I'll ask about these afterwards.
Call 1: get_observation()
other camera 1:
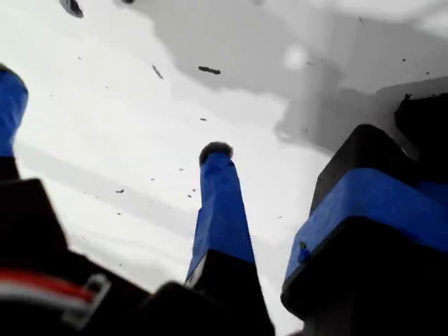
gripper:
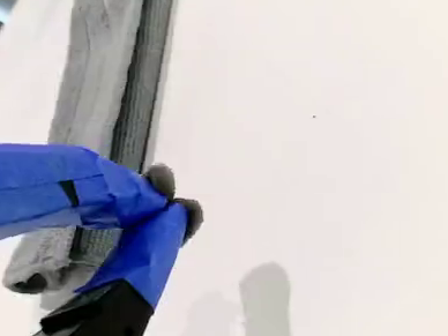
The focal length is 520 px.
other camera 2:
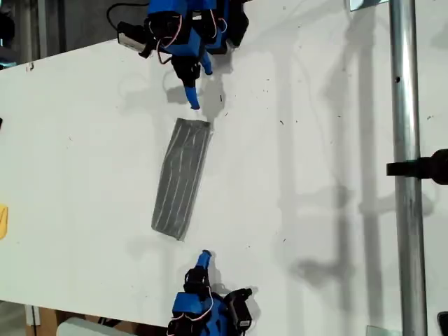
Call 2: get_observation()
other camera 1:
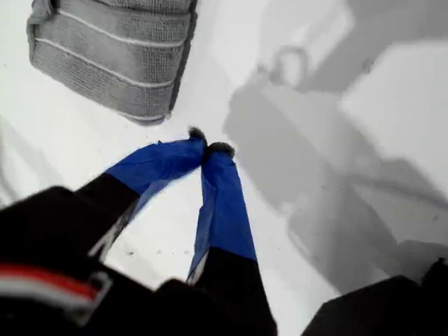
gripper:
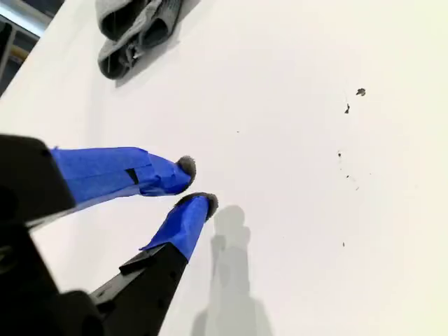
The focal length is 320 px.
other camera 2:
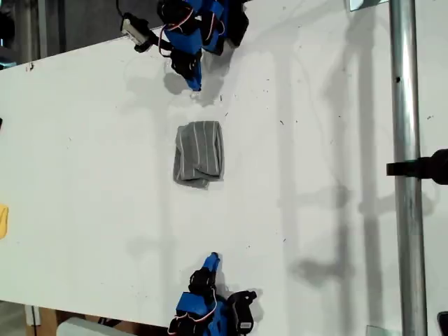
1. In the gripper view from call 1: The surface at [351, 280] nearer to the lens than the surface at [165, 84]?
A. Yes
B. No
A
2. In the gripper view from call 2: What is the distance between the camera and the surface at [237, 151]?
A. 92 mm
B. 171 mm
B
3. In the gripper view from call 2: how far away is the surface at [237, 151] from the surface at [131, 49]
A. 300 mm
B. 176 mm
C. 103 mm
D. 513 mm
B
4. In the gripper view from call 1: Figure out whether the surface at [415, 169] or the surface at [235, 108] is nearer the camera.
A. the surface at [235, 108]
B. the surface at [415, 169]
B
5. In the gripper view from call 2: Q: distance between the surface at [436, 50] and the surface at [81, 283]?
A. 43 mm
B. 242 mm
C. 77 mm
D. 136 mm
B
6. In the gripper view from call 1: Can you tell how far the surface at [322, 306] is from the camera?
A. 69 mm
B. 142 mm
B
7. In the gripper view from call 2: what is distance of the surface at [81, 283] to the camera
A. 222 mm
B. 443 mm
A
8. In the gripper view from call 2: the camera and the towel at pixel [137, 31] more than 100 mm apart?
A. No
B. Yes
B
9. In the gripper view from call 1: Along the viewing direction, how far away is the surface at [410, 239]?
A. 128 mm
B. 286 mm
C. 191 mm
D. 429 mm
A
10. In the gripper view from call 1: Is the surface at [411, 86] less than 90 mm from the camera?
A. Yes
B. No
B
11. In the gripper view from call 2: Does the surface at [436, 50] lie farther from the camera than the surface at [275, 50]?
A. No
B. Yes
A
